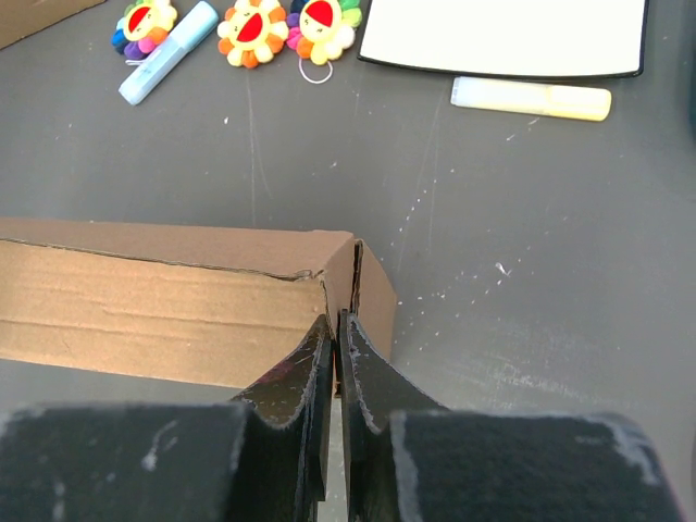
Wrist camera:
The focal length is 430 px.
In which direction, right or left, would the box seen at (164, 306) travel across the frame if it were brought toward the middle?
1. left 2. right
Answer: 2
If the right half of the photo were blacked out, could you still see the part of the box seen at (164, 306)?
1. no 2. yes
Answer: 2
